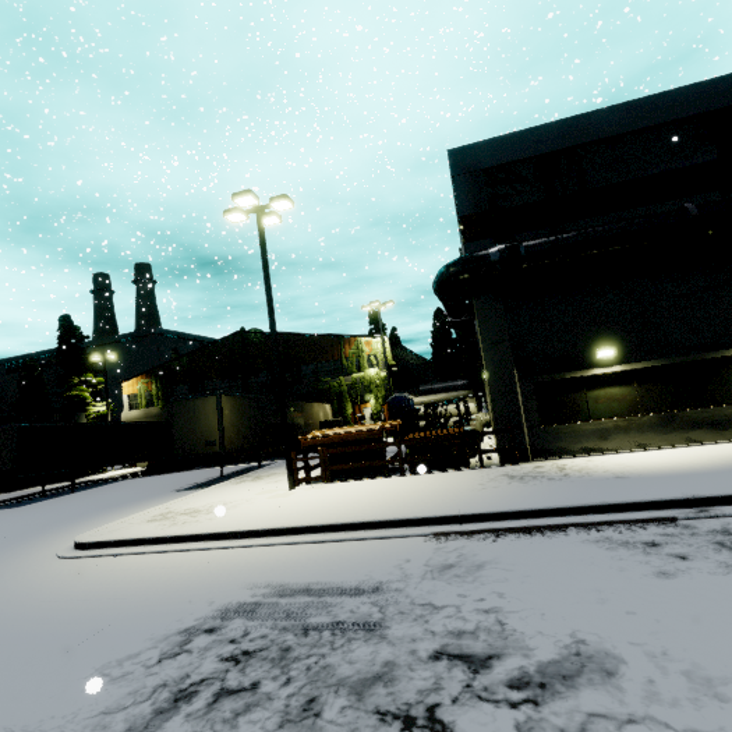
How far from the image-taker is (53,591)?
8558 millimetres

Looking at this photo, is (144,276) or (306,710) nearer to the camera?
(306,710)

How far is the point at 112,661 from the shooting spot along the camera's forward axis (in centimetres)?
555

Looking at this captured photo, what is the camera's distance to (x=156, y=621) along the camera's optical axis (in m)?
6.56

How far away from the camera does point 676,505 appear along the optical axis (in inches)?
318

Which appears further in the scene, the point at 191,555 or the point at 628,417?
the point at 628,417

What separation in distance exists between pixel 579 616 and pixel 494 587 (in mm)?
1244

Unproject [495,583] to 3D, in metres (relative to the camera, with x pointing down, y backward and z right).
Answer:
(3.03, -6.24, 1.80)

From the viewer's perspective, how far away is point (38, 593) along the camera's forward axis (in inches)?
339

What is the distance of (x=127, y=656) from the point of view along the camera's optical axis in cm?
564

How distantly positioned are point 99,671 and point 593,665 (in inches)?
216

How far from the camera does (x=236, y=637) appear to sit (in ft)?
18.8

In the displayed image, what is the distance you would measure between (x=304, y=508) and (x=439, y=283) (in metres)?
8.73

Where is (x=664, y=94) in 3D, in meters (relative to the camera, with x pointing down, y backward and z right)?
(-8.58, -14.02, 9.42)

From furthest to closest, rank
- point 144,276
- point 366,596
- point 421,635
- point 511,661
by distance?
point 144,276 > point 366,596 > point 421,635 > point 511,661

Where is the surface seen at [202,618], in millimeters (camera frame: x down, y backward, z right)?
(3622, -6432, -2342)

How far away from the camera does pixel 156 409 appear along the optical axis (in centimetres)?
3857

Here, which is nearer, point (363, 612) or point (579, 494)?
point (363, 612)

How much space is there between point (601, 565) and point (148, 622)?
6.58 meters

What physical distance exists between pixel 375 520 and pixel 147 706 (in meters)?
5.46

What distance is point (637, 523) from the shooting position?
7.84 metres

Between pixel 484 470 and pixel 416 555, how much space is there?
6271mm

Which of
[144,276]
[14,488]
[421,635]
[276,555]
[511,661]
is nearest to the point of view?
[511,661]
